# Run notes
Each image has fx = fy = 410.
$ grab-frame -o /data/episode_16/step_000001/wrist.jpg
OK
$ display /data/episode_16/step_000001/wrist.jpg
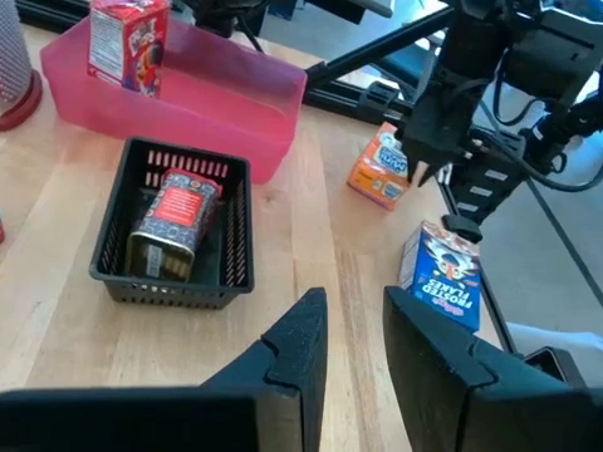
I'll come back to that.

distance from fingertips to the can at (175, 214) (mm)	228
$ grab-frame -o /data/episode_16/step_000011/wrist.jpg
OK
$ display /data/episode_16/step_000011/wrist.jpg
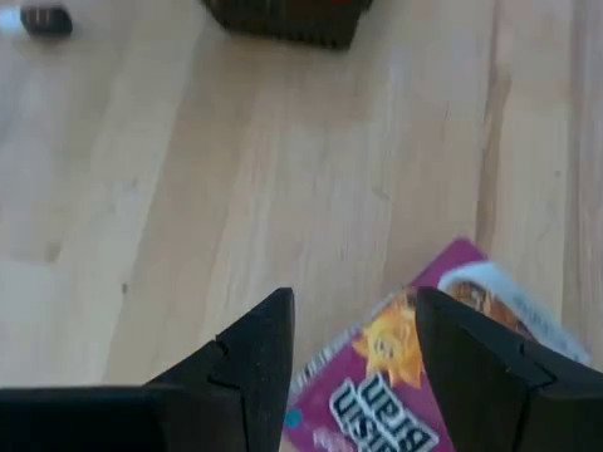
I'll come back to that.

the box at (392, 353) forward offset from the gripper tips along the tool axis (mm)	45
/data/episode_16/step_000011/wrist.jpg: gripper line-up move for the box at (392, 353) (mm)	22 to the right, 51 down
